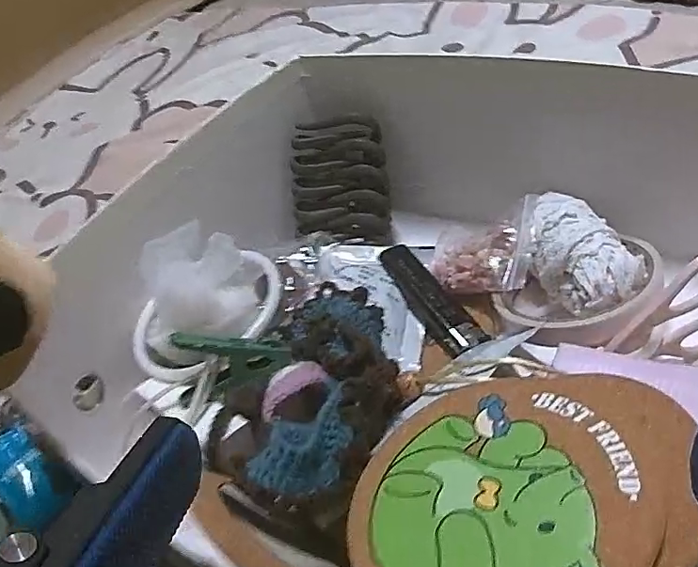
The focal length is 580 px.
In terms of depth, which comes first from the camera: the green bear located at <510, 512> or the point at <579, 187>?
the green bear located at <510, 512>
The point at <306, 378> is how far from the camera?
23.2 centimetres
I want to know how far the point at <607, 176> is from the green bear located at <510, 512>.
19.7 centimetres
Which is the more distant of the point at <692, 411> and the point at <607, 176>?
the point at <607, 176>
